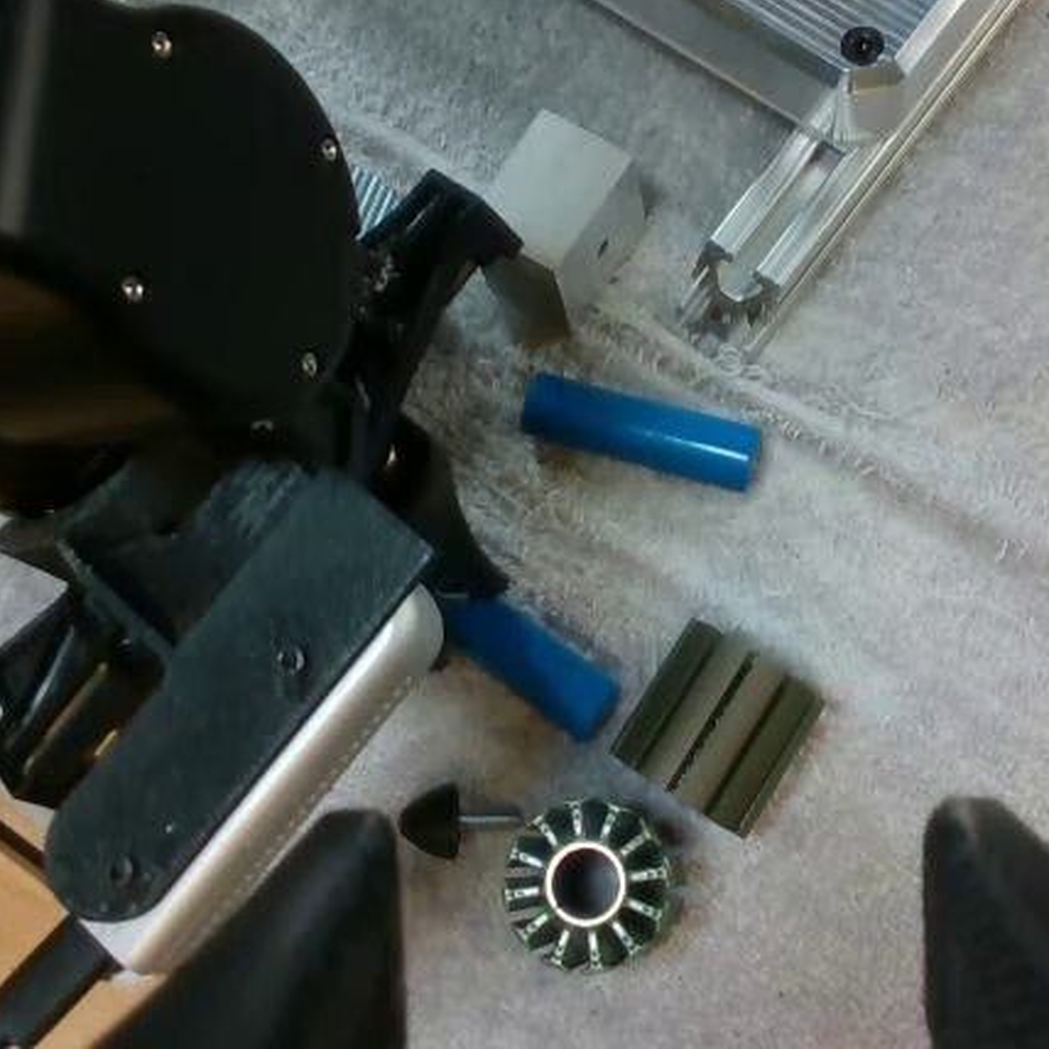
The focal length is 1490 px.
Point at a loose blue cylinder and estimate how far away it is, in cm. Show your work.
Location: (638, 432)
Edge pixels: (524, 401), (759, 462)
Size in pixels = √((759 − 524)² + (462 − 401)²) = 243 px
Actual size ≈ 6.6 cm
Depth = focal length × actual size / size in pixels = 1490 × 6.6 / 243 = 40.5 cm
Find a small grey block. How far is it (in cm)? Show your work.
Location: (569, 216)
Edge pixels: (503, 303), (610, 142)
Size in pixels = √((610 − 503)² + (303 − 142)²) = 193 px
Actual size ≈ 5.5 cm
Depth = focal length × actual size / size in pixels = 1490 × 5.5 / 193 = 42.5 cm
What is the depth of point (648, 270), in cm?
42.5
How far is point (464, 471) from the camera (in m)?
0.419
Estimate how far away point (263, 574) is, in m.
0.250
